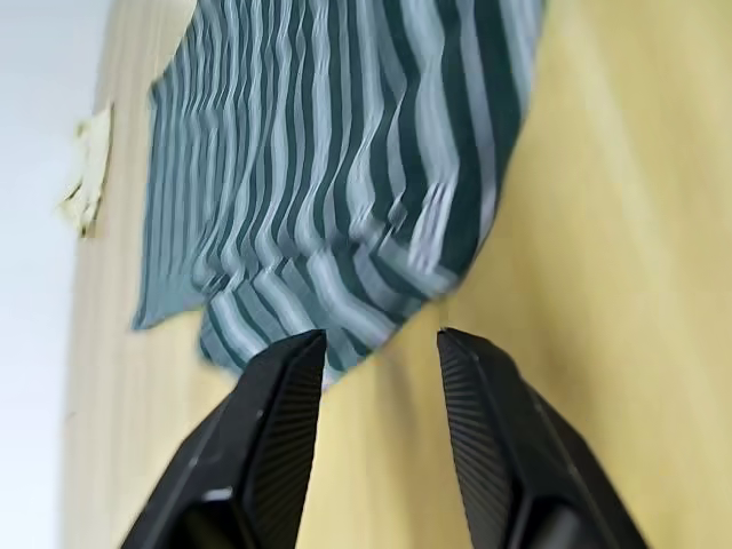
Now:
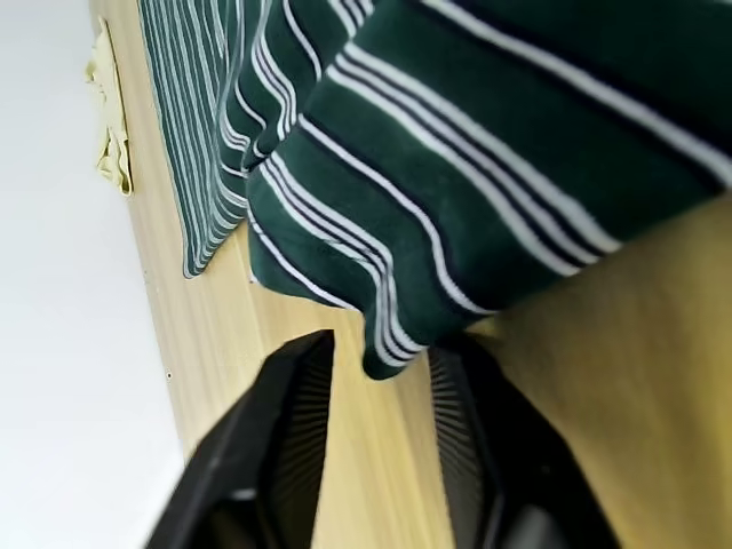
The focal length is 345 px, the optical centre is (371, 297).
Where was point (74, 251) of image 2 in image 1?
[29, 271]
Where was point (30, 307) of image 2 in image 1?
out of view
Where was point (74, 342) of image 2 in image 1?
out of view
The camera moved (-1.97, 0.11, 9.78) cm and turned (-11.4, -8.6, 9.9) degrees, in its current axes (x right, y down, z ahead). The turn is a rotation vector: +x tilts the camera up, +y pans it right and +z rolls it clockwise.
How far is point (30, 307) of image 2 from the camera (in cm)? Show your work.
Same point in image 1: out of view, so can't triangulate
Depth ≈ 54.4 cm
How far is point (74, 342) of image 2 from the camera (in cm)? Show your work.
Same point in image 1: out of view, so can't triangulate
Depth ≈ 57.2 cm
